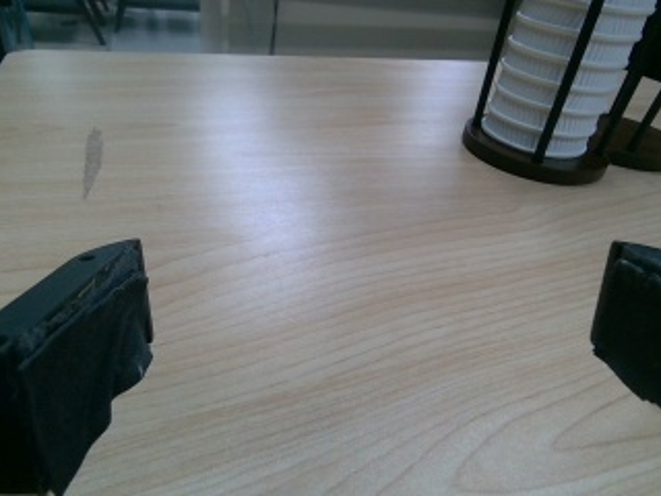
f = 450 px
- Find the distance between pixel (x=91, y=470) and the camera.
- 12.3 centimeters
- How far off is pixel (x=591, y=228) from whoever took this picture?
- 26.8 centimeters
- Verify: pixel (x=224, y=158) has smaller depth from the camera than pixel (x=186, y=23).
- yes
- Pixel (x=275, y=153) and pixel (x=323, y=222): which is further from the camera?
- pixel (x=275, y=153)
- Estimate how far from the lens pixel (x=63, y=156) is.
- 26.1 centimeters
